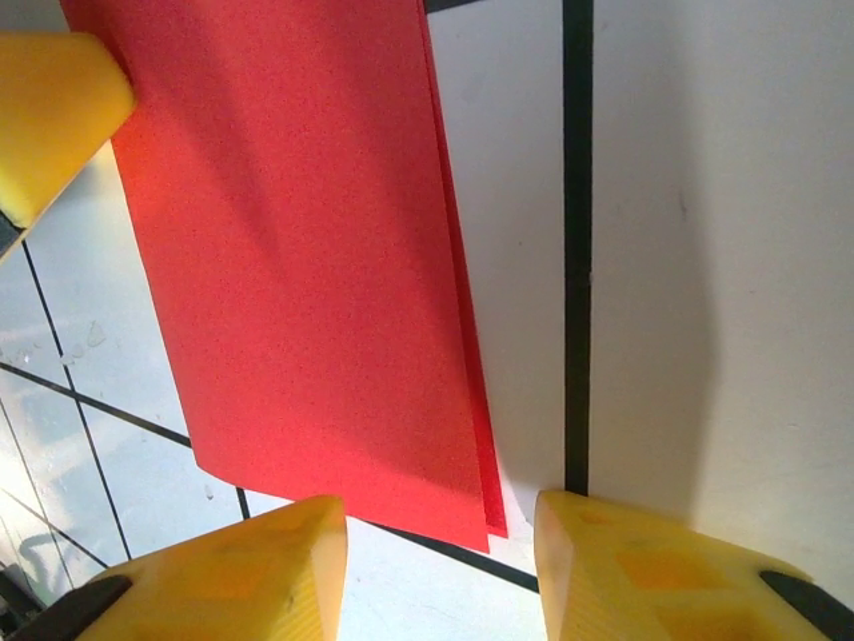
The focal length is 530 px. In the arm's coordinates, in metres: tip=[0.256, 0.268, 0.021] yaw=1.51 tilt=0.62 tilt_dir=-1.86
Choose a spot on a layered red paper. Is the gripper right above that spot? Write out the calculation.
Layered red paper: at (283, 152)
Going straight down, the gripper lands at: (468, 491)
Error right in the picture ≈ -0.040 m
Error up in the picture ≈ 0.062 m
Picture right, in the arm's axes = (cos(yaw), sin(yaw)) = (cos(1.51), sin(1.51)) = (0.061, 0.998)
Picture up, in the arm's axes = (-sin(yaw), cos(yaw)) = (-0.998, 0.061)
Move = error right × picture right + error up × picture up = -0.040 × (0.061, 0.998) + 0.062 × (-0.998, 0.061) = (-0.064, -0.036) m
New position = tip + move = (0.256, 0.268) + (-0.064, -0.036) = (0.192, 0.232) m
Length of the move = √((-0.064)² + (-0.036)²) = 0.073 m
Lined up (within 0.02 m)? 0.073 ≥ 0.02, so no
